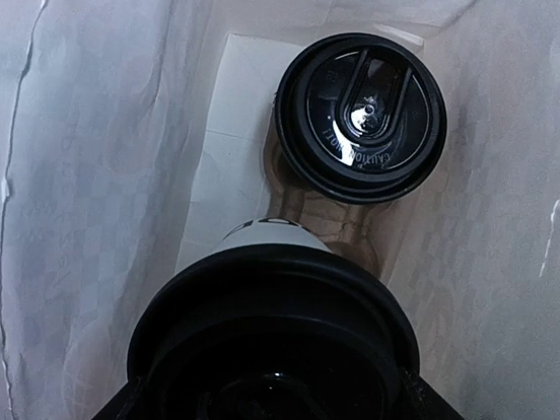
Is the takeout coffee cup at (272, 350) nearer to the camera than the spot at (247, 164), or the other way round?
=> The takeout coffee cup at (272, 350), by the look of it.
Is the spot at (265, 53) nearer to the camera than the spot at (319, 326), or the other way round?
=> The spot at (319, 326), by the look of it.
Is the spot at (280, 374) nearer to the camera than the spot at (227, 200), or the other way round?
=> The spot at (280, 374), by the look of it.
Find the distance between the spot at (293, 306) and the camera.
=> Around 80 mm.
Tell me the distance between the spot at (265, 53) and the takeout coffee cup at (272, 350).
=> About 324 mm, straight-line.
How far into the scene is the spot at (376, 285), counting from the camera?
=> I'd estimate 91 mm.
